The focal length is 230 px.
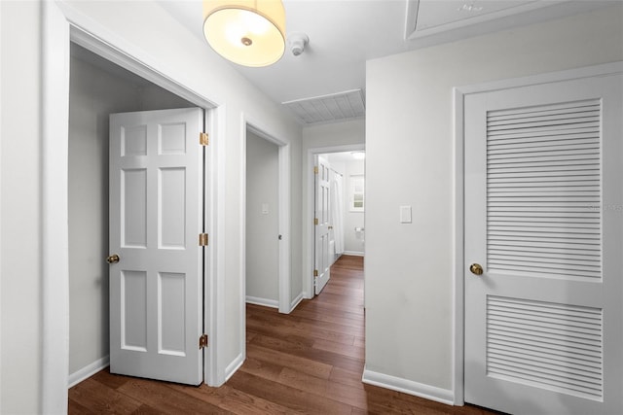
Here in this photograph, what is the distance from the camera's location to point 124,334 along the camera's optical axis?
1.75 metres

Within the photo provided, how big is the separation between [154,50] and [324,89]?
1.40m

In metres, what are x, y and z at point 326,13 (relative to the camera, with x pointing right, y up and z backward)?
(0.09, 1.10, -1.32)

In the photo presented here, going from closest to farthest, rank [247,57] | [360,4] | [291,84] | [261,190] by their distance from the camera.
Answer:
[247,57]
[360,4]
[291,84]
[261,190]

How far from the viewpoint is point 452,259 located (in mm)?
1545

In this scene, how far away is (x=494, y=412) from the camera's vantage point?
4.83 feet

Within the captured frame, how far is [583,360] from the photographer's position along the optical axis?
4.36 feet

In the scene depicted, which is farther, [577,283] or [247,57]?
[577,283]

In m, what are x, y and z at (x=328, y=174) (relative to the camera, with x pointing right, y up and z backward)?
(0.29, 0.56, -3.94)

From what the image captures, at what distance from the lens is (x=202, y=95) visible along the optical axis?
5.00 feet

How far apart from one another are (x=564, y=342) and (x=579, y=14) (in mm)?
1864

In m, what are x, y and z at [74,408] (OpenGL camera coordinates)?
(-1.50, -1.28, -1.48)

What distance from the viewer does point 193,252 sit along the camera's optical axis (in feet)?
5.44

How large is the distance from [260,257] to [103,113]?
2.11 m

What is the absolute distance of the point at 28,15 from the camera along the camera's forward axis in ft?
2.60

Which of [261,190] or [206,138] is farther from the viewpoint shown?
[261,190]

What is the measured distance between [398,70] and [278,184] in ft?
5.60

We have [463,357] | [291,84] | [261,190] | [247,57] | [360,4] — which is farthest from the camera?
[261,190]

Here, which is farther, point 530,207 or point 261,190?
point 261,190

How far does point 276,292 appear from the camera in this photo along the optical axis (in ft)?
9.84

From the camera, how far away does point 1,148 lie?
0.73 metres

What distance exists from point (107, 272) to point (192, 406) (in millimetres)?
1223

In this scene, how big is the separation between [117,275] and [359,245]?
5.24 m
